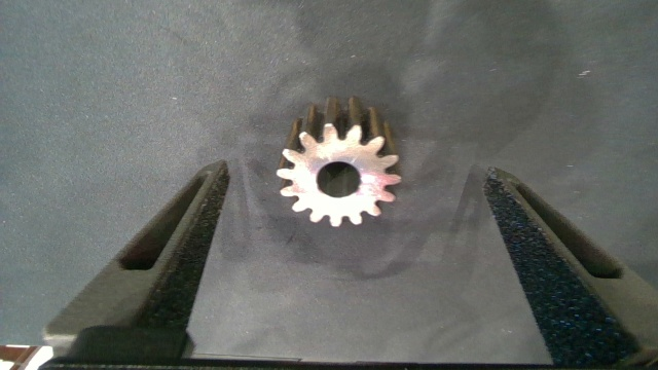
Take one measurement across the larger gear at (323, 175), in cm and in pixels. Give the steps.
Physical span ~ 3.4 cm
Edge pixels: (286, 179), (386, 169)
Span in pixels = sqrt((386 - 286)**2 + (179 - 169)**2) = 100 px
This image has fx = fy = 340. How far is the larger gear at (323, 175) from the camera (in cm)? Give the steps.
Depth = focal length * physical span / span in pixels = 340 * 3.4 / 100 = 11.6 cm
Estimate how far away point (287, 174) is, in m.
0.112
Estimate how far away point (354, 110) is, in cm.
11.4
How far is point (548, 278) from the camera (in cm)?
8.7
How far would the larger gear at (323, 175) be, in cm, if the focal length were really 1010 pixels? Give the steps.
Depth = focal length * physical span / span in pixels = 1010 * 3.4 / 100 = 34.3 cm
